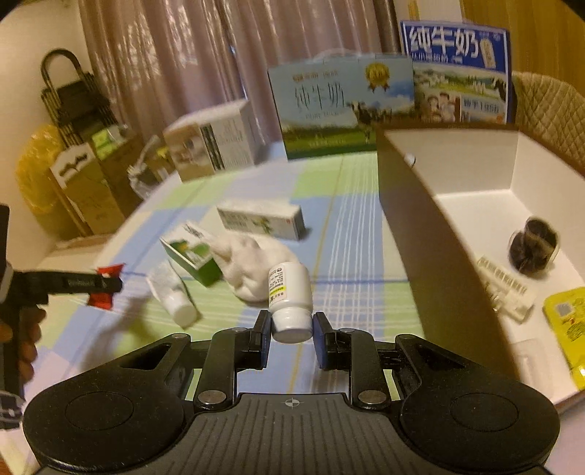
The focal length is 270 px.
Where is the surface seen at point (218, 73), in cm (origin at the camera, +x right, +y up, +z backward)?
(-39.3, 98.0, -121.4)

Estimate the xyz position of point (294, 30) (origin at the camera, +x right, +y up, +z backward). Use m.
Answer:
(0.015, 1.119, -1.034)

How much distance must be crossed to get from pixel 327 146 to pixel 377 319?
39.2 centimetres

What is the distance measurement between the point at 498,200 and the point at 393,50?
1121 millimetres

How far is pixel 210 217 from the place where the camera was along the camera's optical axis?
1.457 feet

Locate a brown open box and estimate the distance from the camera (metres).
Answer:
(421,227), 0.198 metres

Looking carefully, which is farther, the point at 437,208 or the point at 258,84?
the point at 258,84

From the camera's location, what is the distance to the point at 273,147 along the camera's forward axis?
63.6cm

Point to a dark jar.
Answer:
(534, 245)

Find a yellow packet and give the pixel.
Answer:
(570, 322)

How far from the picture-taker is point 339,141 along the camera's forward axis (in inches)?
20.04

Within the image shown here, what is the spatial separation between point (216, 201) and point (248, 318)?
0.279 metres

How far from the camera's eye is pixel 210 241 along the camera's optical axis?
0.334m

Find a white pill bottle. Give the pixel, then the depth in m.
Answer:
[289,289], 0.137 m

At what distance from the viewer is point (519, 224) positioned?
0.924 ft

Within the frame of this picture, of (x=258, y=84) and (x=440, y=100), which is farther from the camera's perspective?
(x=258, y=84)

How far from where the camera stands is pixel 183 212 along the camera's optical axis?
478mm

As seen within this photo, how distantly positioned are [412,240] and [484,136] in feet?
0.761

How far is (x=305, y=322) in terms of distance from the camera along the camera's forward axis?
0.127 m

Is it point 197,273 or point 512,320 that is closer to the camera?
point 512,320

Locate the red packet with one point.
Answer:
(104,300)

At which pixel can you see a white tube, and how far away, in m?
(176,292), 0.288 m

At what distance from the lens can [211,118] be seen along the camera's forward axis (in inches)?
19.18
